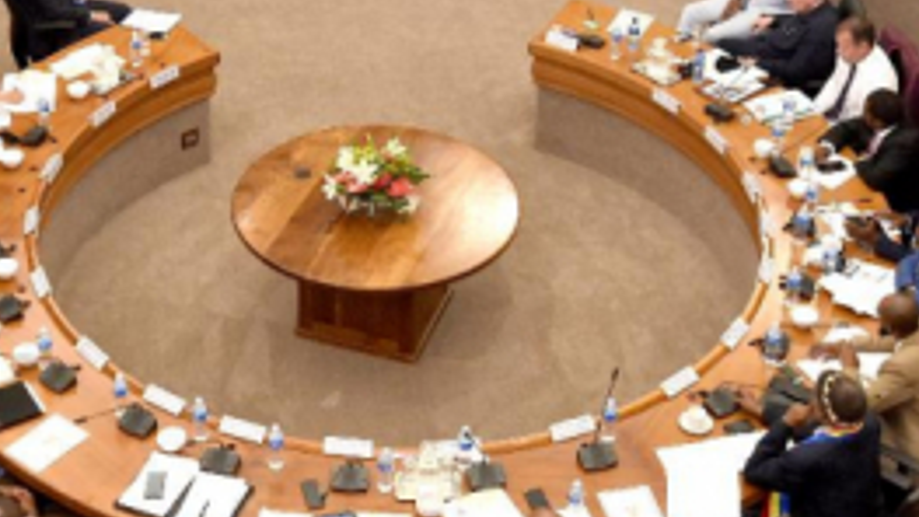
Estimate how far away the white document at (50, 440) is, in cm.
602.3
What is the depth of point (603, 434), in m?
5.94
